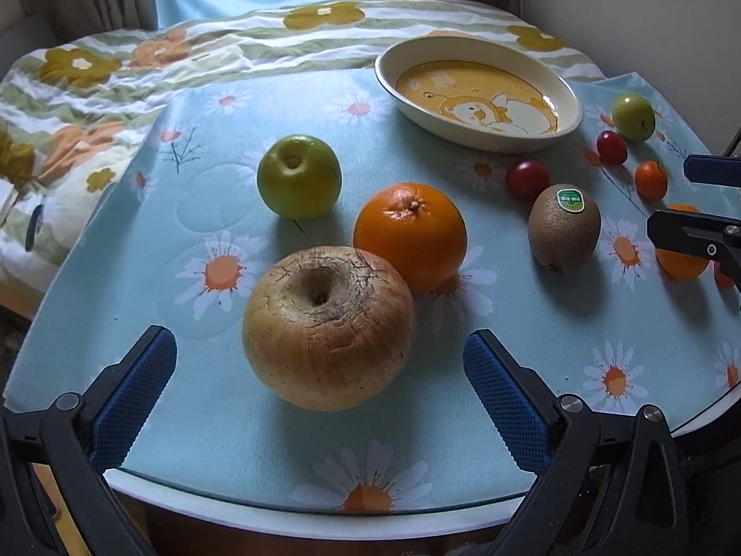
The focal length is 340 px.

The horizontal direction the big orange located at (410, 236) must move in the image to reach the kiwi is right.
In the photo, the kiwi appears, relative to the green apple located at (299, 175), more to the right.
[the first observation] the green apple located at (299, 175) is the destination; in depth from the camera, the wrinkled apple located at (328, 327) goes farther
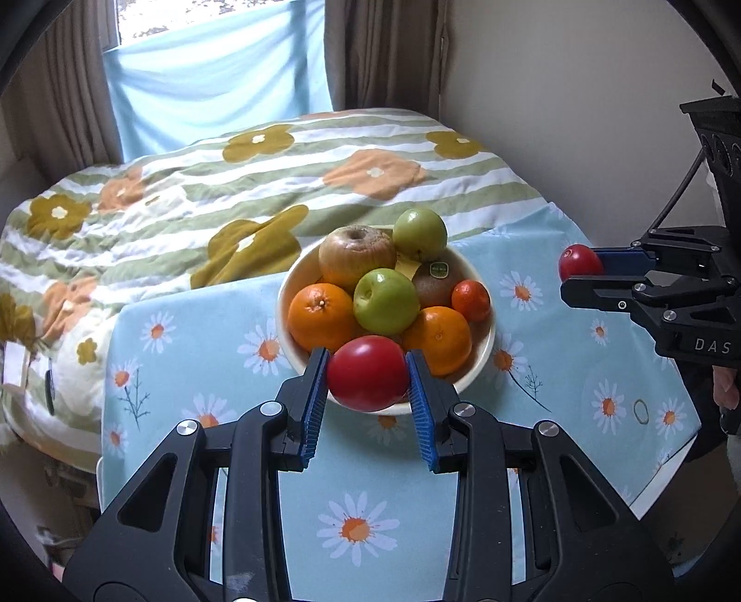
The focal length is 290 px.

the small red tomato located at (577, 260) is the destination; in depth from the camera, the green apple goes closer
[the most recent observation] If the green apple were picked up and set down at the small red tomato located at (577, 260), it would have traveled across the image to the right.
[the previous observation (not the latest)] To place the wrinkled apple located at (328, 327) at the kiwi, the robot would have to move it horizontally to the right in the image.
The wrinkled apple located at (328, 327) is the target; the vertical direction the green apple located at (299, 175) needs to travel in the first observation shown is down.
